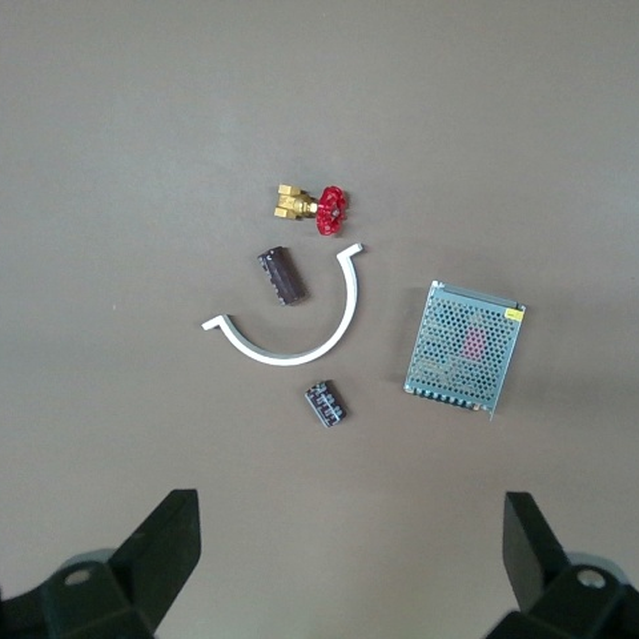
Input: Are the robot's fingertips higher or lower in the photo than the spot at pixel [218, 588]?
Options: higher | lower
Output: higher
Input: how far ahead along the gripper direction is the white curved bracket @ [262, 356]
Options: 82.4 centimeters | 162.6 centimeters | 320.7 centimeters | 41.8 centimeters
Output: 41.8 centimeters
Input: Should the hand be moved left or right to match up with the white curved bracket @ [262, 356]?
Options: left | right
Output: left
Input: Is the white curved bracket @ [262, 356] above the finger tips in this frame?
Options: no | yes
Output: yes
